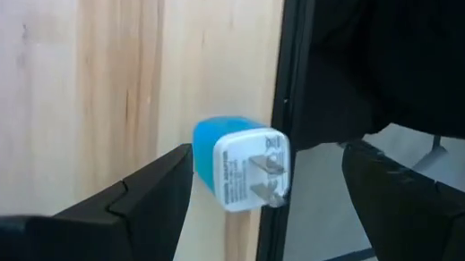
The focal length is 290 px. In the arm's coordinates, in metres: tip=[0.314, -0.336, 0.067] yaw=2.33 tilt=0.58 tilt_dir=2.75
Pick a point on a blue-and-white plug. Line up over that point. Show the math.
Blue-and-white plug: at (239, 164)
Going straight down, the gripper lands at: (246, 146)
Offset right in the image ~ -0.003 m
Offset up in the image ~ -0.007 m
Image right, in the arm's axes = (cos(yaw), sin(yaw)) = (cos(2.33), sin(2.33)) = (-0.688, 0.725)
Image up, in the arm's axes = (-sin(yaw), cos(yaw)) = (-0.725, -0.688)
Move = offset right * image right + offset up * image up = -0.003 * (-0.688, 0.725) + (-0.007) * (-0.725, -0.688) = (0.007, 0.003) m
Goal = tip + move = (0.314, -0.336) + (0.007, 0.003) = (0.321, -0.333) m
Distance to move = sqrt(0.007**2 + 0.003**2) = 0.008 m
Lined up before the move (within 0.02 m)? 0.008 < 0.02, so yes
